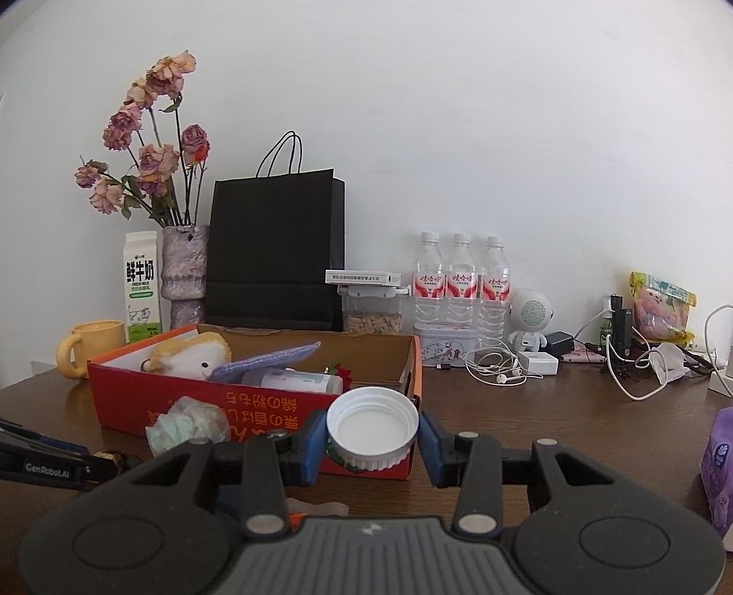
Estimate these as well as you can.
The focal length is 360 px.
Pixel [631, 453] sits 0.264 m from the camera.
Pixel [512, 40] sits 0.635 m from the camera.
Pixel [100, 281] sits 0.822 m from the camera.
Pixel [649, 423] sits 0.322 m from the camera.
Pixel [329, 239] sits 0.606 m from the camera.
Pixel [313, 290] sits 0.621 m from the camera.
